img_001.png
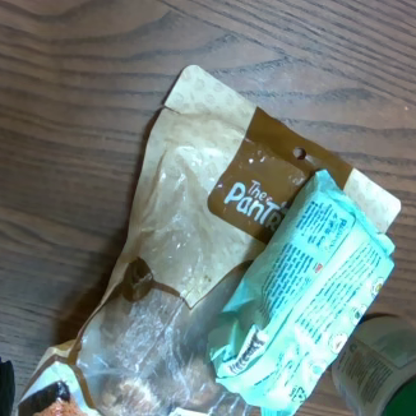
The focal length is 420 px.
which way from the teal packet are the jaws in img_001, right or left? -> left
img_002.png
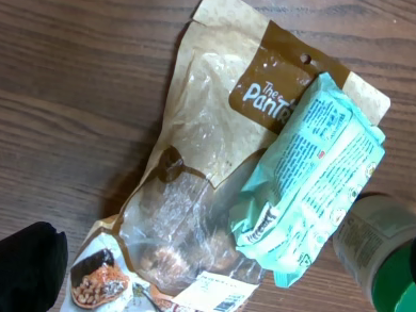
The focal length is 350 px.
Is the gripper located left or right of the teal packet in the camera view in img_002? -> left
